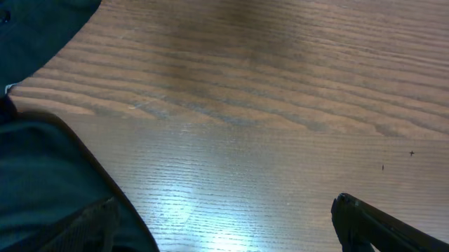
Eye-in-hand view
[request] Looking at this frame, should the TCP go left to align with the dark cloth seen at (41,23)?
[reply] yes
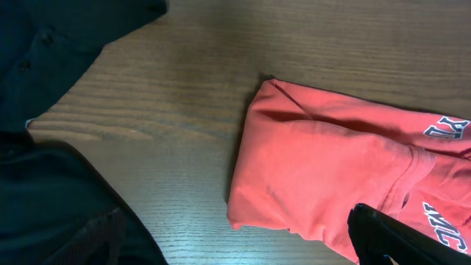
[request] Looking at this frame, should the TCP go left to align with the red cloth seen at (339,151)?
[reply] no
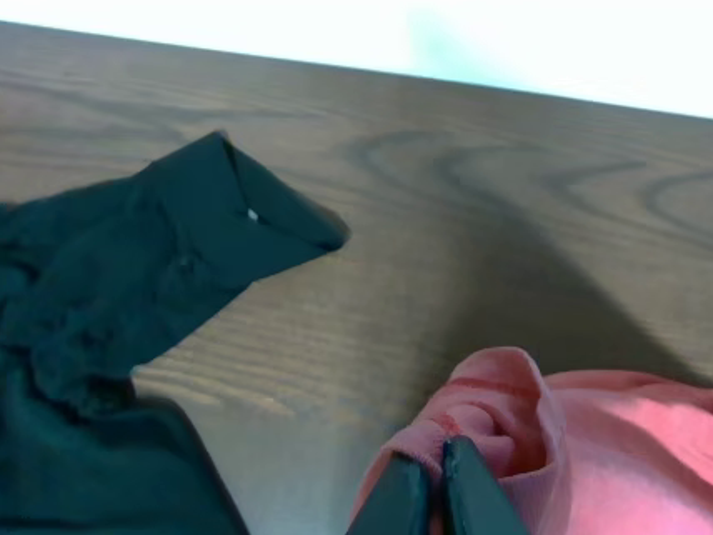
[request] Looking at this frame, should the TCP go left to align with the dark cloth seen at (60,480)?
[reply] yes
